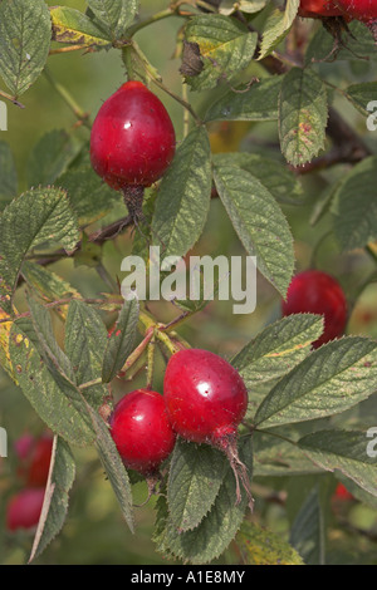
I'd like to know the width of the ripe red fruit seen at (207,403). 1.5 centimetres
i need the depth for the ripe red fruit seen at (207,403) 24.6 centimetres
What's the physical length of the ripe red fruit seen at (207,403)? 3.2 centimetres
